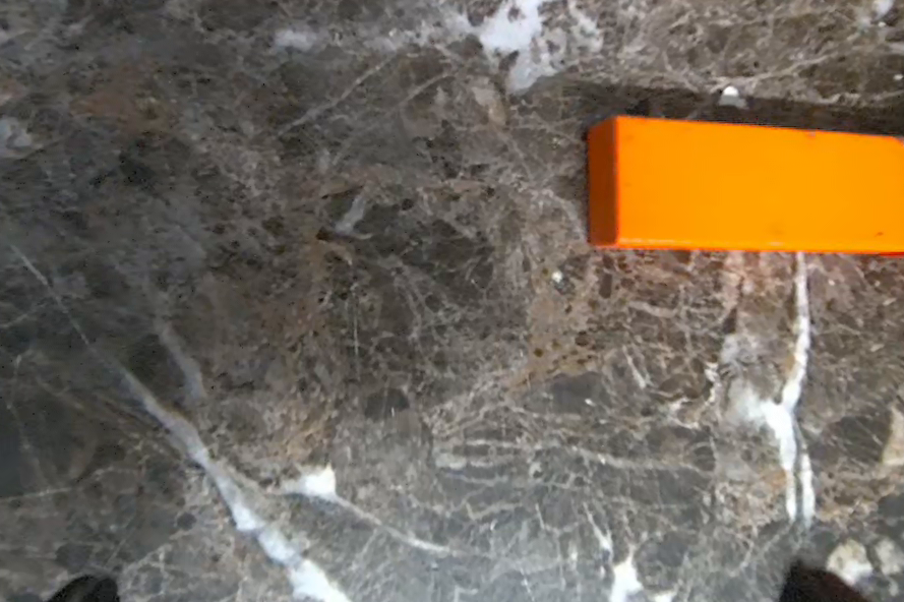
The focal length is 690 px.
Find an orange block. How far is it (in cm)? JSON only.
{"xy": [684, 183], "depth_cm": 16.5}
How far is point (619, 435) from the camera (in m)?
0.170
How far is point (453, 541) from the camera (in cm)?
15.7
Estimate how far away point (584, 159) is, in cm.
17.5
